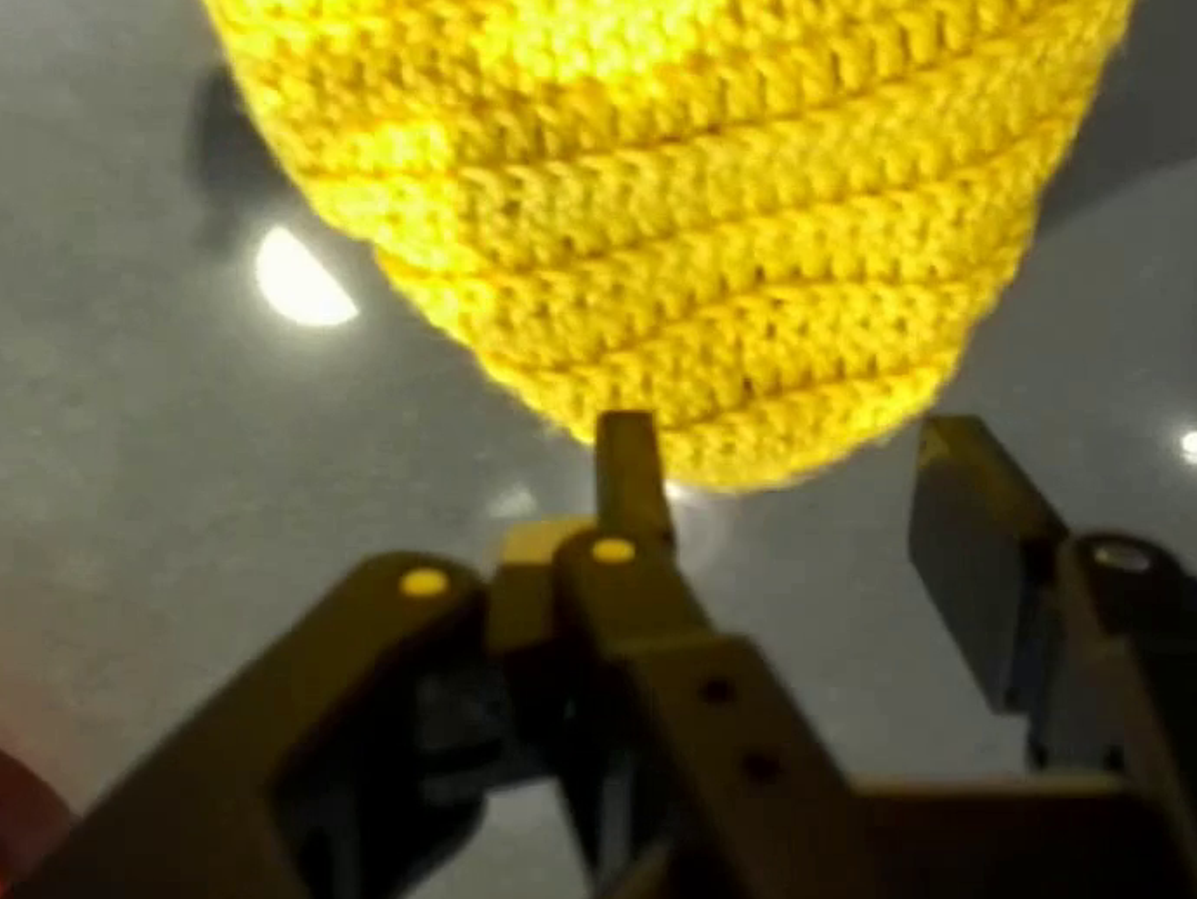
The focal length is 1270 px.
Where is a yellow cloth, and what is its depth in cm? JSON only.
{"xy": [673, 0], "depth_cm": 16.7}
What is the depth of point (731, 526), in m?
0.33
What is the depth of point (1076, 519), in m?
0.34
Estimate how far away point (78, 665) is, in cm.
31.1
